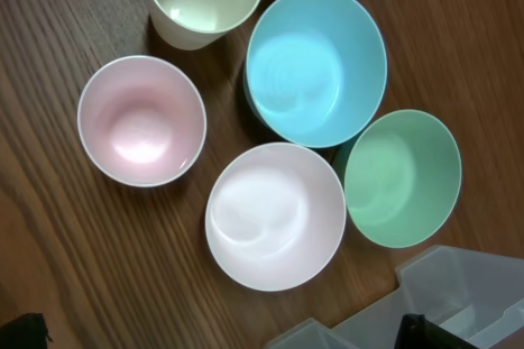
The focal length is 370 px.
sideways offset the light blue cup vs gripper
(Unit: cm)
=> right: 8.3
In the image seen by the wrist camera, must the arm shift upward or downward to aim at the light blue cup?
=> up
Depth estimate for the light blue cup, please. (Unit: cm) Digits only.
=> 32.3
